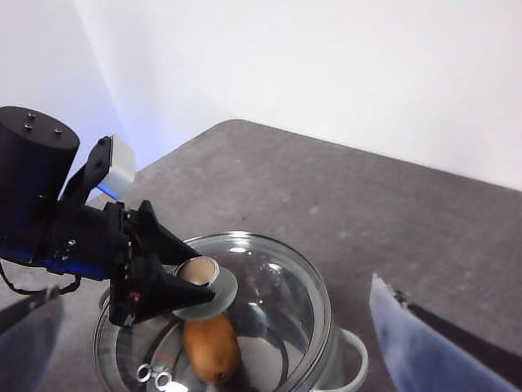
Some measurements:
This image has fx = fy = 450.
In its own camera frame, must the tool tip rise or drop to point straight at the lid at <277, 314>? down
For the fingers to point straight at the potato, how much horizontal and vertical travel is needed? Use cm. 1.1 left / 21.6 down
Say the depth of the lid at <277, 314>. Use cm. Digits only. 52.6
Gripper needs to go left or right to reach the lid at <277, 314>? right
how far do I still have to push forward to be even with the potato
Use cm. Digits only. 26.5
